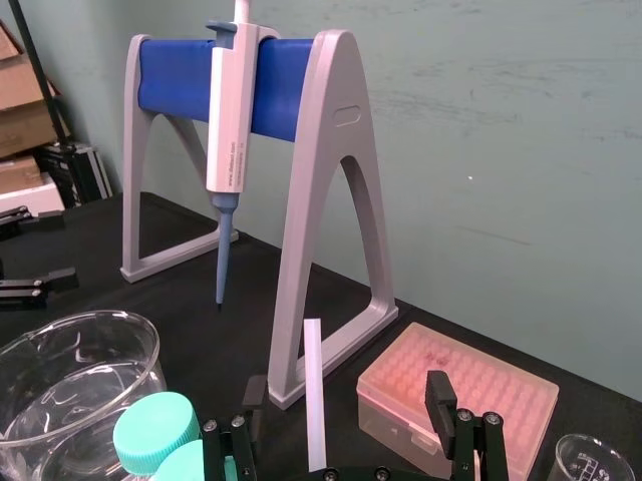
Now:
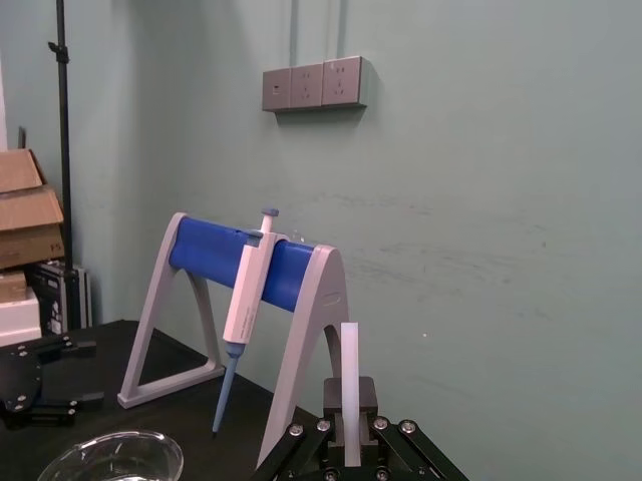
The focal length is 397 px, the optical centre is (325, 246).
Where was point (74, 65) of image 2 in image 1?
out of view
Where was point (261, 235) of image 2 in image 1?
[234, 29]
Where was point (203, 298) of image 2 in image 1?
[194, 150]
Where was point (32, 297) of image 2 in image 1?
[49, 182]
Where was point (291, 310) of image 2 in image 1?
[292, 138]
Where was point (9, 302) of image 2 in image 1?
[27, 188]
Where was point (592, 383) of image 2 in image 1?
out of view
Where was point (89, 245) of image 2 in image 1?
[90, 120]
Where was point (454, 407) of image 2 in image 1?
[504, 257]
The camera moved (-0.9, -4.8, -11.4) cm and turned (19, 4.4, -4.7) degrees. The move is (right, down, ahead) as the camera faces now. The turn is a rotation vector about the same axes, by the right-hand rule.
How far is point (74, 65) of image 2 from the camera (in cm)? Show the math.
In image 1: out of view, so can't triangulate
Estimated depth ≈ 150.6 cm
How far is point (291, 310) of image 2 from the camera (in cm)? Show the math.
In image 1: (292, 138)
Lens distortion: small
Corrected for the turn = (292, 138) rotated by (-19, -4.4, 4.7) degrees = (266, 268)
Parallax in y = 268 - 310 = -42 px
Pixels from centre = 268 - 246 = 22 px
Depth = (focal length · move down - pixels from centre · move ahead) / parallax = (397 · (-4.8) - 22 · (-11.4)) / (-42) = (-1905.6 - (-250.8)) / (-42) = -1654.8 / (-42) = 39.4 cm
